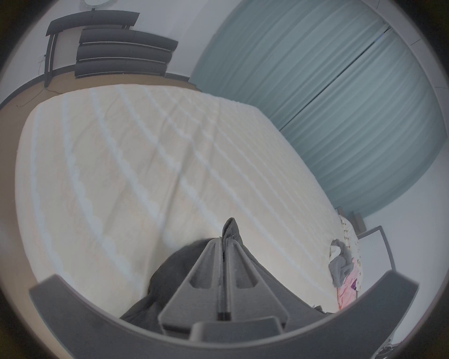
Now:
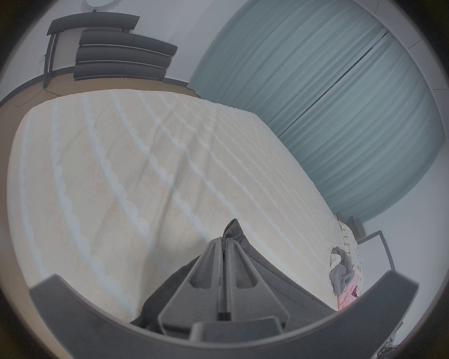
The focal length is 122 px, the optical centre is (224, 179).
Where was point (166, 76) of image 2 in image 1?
[167, 71]
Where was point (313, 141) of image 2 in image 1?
[314, 135]
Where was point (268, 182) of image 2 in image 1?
[269, 173]
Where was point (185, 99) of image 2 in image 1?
[188, 94]
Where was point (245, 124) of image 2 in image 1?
[247, 117]
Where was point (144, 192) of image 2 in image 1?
[154, 176]
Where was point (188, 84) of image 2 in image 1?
[189, 79]
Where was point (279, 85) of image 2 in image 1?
[281, 79]
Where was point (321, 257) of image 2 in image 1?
[321, 247]
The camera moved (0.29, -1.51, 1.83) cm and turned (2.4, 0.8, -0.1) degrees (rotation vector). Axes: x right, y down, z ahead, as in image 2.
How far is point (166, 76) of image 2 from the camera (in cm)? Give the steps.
In image 1: (167, 71)
Lens distortion: too large to triangulate
Depth ≈ 141.4 cm
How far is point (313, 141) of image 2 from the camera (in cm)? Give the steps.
In image 1: (314, 135)
Lens distortion: too large to triangulate
Depth ≈ 114.6 cm
